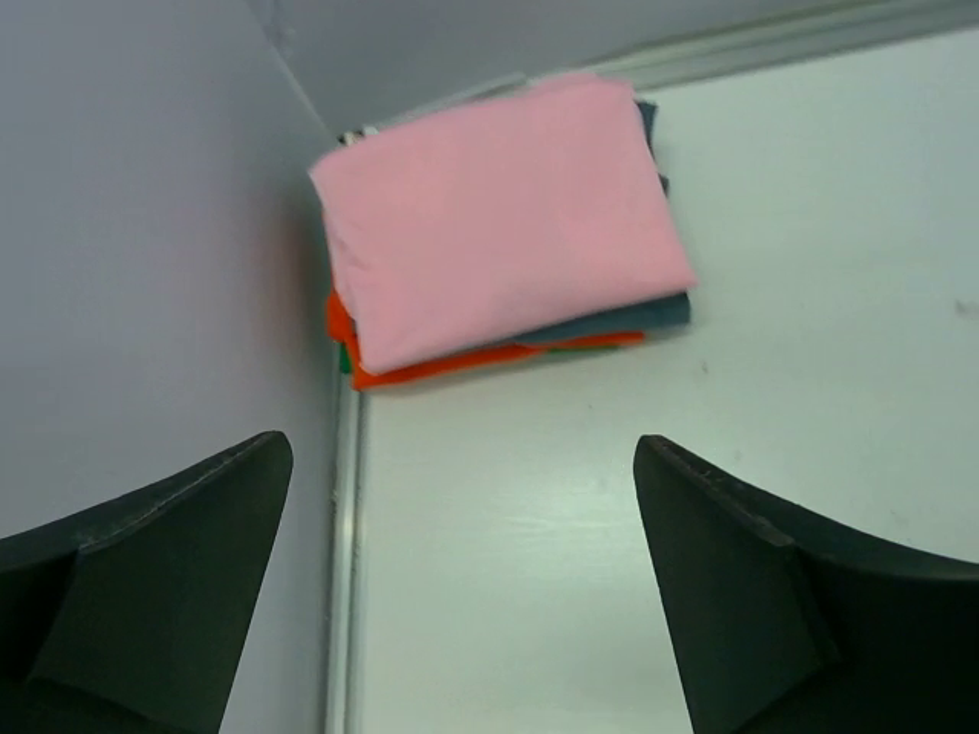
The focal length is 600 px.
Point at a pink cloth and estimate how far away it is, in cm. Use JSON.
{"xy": [491, 220], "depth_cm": 45.0}
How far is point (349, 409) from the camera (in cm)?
54.8
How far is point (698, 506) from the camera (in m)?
0.108
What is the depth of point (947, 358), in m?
0.431
